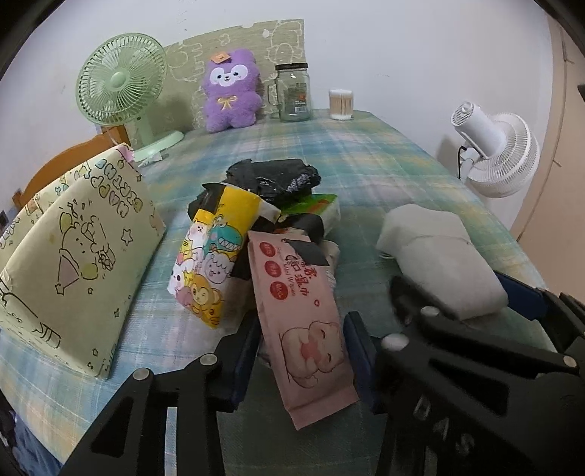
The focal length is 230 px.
Can you tell how far the spot at pixel column 372, row 162 is from the camera, in centimetres? Leave out the unit.
Answer: 28.2
How far away from the viewer does the green-topped tissue pack at pixel column 319, row 209 sit, in centimetres? Leave out the unit.
Answer: 15.5
Can you tell if the yellow cartoon tissue pack at pixel column 213, row 256 is closer to the camera than the purple plush at pixel column 230, row 91? Return a boolean.
Answer: true
In three-dimensional space, how far apart are the cotton-swab tub at pixel column 341, row 105 and the green-topped tissue pack at pixel column 319, row 209, in centimetres? Leave out the unit.
Answer: 41.8
hey which is further back, the cotton-swab tub at pixel column 341, row 105 or the black plastic bag at pixel column 274, row 179
Answer: cotton-swab tub
